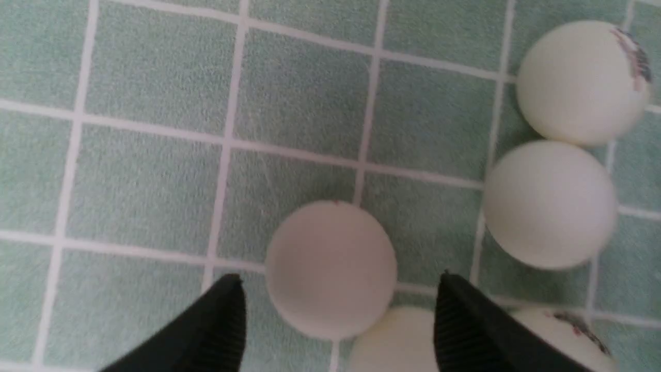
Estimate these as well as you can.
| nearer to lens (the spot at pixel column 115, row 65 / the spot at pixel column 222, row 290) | spot at pixel column 222, row 290 |
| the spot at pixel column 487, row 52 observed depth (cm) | 17.0 |
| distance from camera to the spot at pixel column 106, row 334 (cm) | 14.7 |
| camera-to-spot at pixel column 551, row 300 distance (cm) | 17.4 |
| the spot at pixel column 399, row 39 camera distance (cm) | 16.5 |
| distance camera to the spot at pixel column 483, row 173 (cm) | 17.0 |
